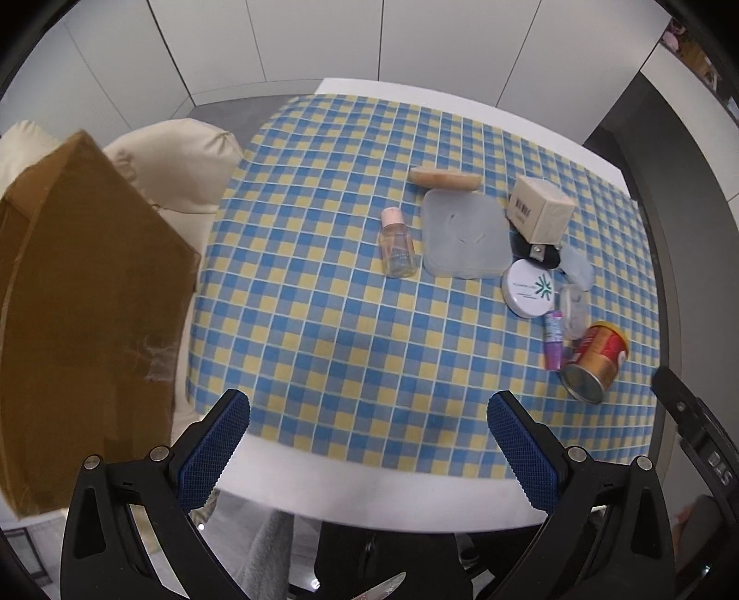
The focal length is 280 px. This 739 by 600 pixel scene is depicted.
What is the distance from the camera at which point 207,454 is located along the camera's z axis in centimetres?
7.1

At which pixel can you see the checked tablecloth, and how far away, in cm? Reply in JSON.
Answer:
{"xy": [324, 323], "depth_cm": 24.3}

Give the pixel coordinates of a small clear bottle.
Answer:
(396, 249)

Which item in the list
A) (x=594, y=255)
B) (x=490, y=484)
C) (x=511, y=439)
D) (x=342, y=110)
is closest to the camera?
(x=511, y=439)

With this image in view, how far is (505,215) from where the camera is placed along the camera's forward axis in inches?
10.80

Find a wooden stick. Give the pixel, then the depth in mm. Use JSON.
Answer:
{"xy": [445, 179], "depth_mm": 253}

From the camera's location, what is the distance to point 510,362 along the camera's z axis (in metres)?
0.24

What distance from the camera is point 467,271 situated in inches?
9.80

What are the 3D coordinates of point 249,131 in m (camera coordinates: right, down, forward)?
(-0.457, -0.701, 0.863)

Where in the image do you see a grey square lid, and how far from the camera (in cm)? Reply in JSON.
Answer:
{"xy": [463, 240], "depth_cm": 25.0}

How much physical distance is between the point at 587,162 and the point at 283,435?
570 millimetres

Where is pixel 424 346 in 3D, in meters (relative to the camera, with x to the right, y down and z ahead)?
(0.049, 0.029, 0.241)

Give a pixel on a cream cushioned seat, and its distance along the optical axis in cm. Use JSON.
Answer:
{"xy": [176, 162], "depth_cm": 25.6}

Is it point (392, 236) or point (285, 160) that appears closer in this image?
point (392, 236)

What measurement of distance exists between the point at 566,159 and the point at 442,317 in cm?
34.2

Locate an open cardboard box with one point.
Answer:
(79, 300)

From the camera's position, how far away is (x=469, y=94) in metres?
0.80

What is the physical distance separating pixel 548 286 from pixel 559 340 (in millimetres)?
54

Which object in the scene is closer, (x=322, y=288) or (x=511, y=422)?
(x=511, y=422)

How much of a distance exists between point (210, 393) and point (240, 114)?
1195 mm

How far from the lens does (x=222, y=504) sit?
586 millimetres

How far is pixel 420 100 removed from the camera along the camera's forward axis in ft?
1.04

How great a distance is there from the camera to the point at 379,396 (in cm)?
23.0
